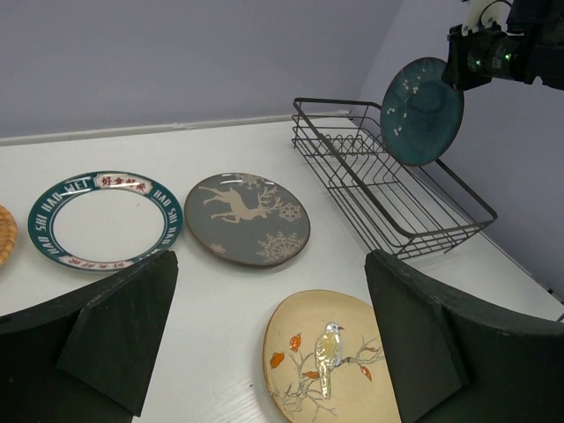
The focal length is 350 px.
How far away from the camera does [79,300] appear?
9.0 centimetres

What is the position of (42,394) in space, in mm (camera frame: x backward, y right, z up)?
(-69, -49, -36)

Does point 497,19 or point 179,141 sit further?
point 179,141

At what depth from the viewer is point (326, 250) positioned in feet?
1.948

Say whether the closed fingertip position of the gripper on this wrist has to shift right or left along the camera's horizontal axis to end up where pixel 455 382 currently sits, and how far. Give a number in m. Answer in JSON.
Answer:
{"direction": "right", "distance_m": 0.043}

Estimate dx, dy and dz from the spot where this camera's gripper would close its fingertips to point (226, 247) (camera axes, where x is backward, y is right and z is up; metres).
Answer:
(-0.375, -0.083, -0.030)

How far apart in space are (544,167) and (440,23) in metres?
0.403

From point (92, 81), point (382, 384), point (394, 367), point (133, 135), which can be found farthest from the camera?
point (133, 135)

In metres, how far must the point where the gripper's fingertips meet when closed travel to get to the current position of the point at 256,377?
0.318

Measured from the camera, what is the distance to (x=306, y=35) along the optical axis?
0.782m

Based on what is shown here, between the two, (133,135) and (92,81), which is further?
(133,135)

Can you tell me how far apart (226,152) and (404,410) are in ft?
2.152

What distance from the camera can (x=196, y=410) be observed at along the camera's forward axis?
369mm

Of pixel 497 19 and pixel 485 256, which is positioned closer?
pixel 497 19

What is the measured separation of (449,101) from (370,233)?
28.9cm

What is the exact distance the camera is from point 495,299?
2.067 feet

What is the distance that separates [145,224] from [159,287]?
16.66 inches

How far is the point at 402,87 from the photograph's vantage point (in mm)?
721

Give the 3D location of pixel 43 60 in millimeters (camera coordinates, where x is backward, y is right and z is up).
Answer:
(-546, -386, 251)

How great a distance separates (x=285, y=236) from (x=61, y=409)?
503mm

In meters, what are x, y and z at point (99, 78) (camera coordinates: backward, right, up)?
(-0.611, -0.331, 0.247)

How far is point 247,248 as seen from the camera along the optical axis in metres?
0.536

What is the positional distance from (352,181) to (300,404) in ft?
1.631

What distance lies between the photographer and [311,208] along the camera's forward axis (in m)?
0.664

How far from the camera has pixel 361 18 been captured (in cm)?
83.3

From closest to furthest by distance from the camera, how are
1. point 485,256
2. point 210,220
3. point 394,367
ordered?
1. point 394,367
2. point 210,220
3. point 485,256

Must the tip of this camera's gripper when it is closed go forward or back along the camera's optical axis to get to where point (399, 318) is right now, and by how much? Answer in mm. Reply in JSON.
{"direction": "back", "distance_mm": 40}
